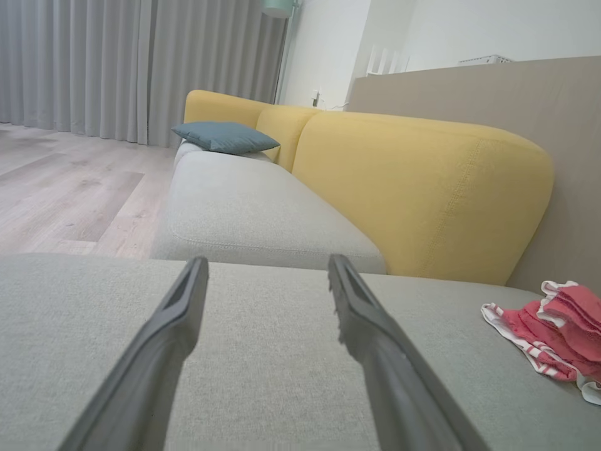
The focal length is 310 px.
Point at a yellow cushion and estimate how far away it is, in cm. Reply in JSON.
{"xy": [439, 185], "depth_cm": 69.1}
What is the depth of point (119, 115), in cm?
333.8
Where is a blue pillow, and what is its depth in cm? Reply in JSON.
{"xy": [220, 136], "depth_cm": 166.4}
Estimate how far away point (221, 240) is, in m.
0.655
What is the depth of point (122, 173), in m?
2.196
